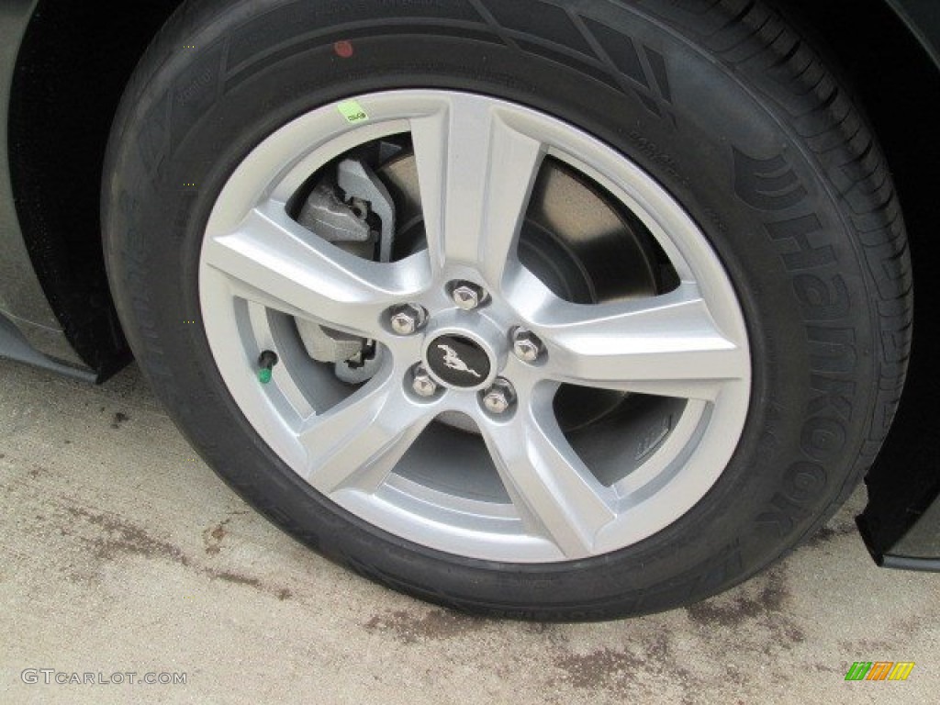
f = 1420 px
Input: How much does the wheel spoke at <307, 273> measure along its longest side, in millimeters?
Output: 167
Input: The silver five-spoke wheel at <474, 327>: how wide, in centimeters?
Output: 46
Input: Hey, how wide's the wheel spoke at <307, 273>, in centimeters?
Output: 6
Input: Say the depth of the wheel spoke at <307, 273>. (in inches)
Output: 45
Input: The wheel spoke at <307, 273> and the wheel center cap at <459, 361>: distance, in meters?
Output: 0.14
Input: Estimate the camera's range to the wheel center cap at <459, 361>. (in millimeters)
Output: 1159
